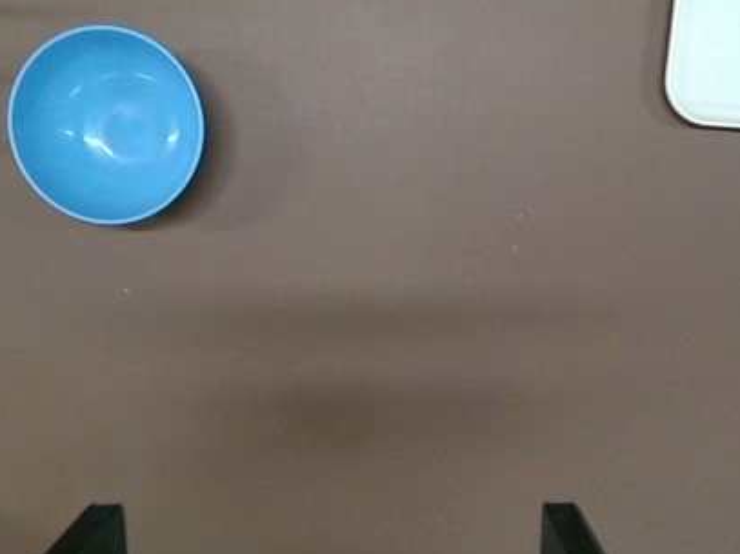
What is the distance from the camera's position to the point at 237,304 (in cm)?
55.4

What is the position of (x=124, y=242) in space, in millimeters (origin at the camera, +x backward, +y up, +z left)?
(-549, 27, 191)

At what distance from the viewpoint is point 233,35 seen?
1.712 ft

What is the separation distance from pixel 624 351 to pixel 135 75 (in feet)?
1.404

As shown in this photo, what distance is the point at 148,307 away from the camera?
21.90 inches

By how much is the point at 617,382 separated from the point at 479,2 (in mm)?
312

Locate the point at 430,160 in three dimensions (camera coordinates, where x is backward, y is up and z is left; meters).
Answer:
(-0.533, 0.089, -0.046)

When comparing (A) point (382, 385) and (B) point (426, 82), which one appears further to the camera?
(A) point (382, 385)

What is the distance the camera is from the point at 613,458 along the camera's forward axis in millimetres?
567

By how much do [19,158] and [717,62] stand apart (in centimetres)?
51.1

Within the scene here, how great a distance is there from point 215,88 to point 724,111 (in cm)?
38.5

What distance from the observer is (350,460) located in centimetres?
57.2

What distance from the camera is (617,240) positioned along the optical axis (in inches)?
21.22

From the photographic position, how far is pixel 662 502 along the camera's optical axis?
1.877ft

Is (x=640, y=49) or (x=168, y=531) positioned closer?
(x=640, y=49)

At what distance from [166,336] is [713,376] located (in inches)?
17.08

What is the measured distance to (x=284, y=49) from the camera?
1.714 feet

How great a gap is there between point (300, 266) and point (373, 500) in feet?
0.657

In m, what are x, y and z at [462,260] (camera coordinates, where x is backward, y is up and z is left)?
(-0.544, 0.013, -0.072)

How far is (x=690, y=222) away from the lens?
0.536 metres
